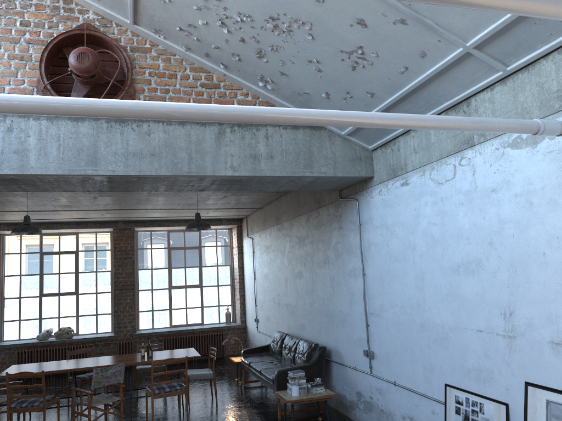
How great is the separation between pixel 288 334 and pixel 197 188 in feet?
13.5

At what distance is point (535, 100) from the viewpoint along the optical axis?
12.7ft

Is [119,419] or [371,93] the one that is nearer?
[371,93]

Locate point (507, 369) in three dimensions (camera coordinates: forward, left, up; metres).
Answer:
(4.21, -1.96, -1.38)

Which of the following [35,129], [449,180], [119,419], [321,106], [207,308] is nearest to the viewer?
[449,180]

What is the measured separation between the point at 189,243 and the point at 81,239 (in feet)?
9.97

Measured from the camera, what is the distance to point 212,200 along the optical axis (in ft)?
35.3

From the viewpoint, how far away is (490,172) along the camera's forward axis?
172 inches

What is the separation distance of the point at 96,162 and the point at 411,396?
178 inches

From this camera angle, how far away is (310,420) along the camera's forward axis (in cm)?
730

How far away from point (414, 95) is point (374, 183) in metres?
1.73

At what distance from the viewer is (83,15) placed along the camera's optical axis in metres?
5.78

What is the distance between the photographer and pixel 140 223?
13515mm

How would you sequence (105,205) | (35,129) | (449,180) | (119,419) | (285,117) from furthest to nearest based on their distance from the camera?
(105,205)
(119,419)
(35,129)
(449,180)
(285,117)

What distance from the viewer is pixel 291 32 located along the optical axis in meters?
4.76

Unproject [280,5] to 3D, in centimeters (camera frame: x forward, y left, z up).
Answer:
(445, 1, 188)

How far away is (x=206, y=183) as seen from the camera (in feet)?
20.7

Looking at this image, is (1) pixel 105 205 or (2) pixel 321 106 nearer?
(2) pixel 321 106

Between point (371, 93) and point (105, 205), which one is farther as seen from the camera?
point (105, 205)

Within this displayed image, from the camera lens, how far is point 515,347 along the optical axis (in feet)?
13.5

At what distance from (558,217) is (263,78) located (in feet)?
11.7

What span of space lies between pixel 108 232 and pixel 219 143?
9.26m

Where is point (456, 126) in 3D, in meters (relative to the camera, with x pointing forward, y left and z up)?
(3.10, -1.12, 0.53)
